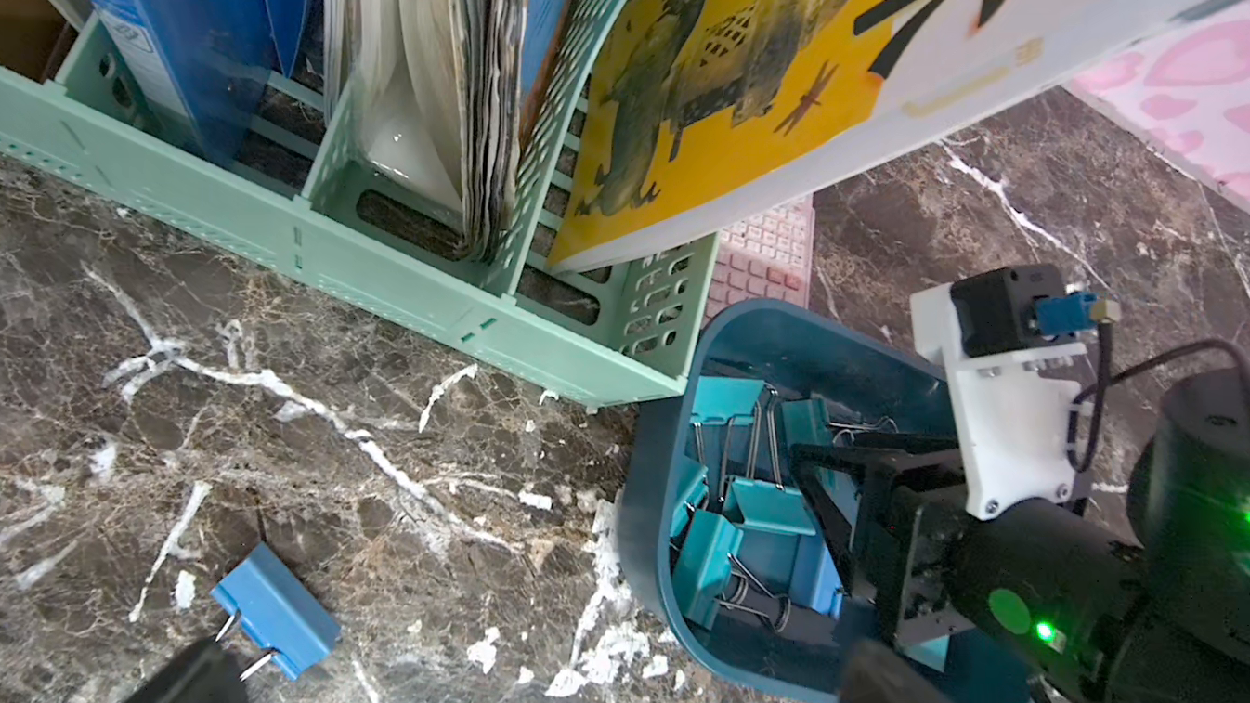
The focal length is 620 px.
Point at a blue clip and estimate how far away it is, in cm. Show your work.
Location: (285, 620)
Endpoints: (232, 571), (315, 663)
Size in pixels = √((315 − 232)² + (663 − 571)²) = 124 px
Real size ≈ 5.0 cm
Depth = focal length × real size ÷ size in pixels = 620 × 5.0 ÷ 124 = 25.0 cm
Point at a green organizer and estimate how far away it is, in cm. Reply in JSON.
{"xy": [471, 304], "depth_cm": 24.2}
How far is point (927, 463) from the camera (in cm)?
28.5
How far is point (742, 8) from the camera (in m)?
0.25
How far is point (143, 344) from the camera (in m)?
0.27
